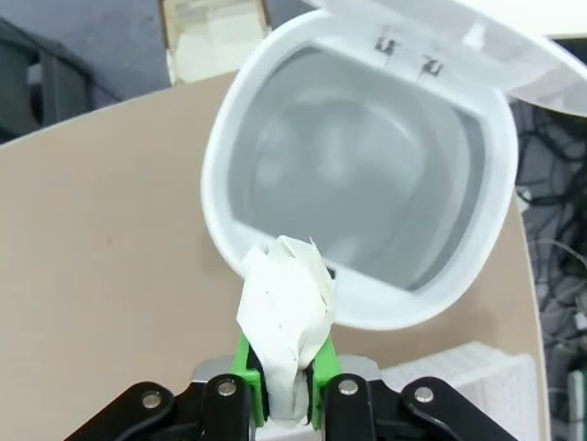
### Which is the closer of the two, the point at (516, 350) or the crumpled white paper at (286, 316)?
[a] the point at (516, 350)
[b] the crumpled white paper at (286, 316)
b

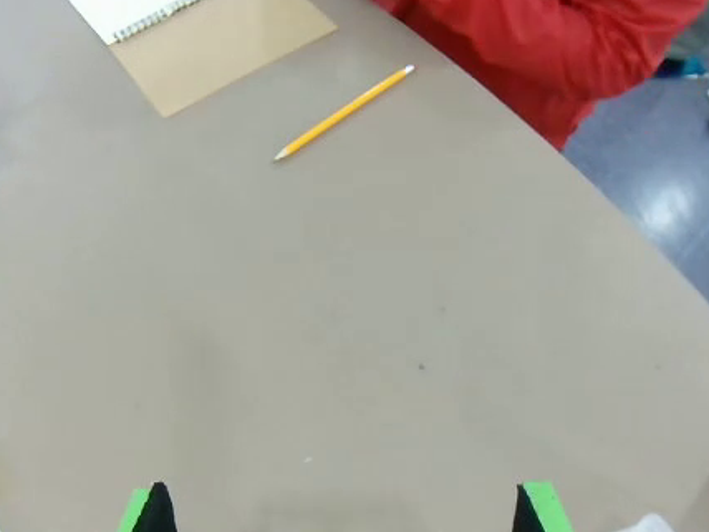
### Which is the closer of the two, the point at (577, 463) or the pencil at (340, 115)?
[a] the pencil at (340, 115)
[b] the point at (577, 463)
b

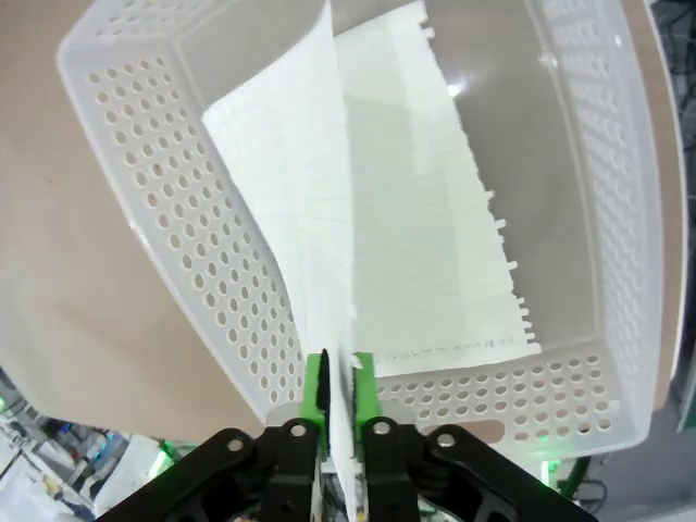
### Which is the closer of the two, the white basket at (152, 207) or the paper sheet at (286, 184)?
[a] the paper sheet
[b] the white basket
b

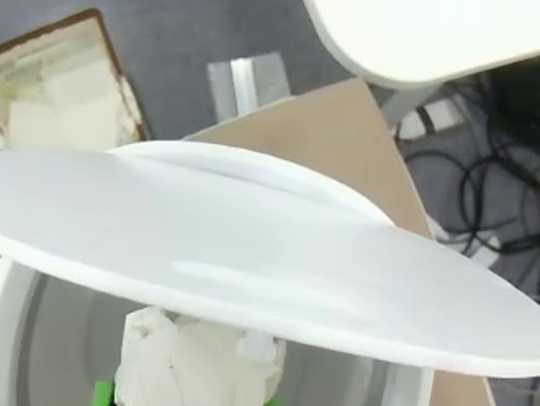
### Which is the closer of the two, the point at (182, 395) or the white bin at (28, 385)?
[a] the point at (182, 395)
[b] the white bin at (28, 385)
a

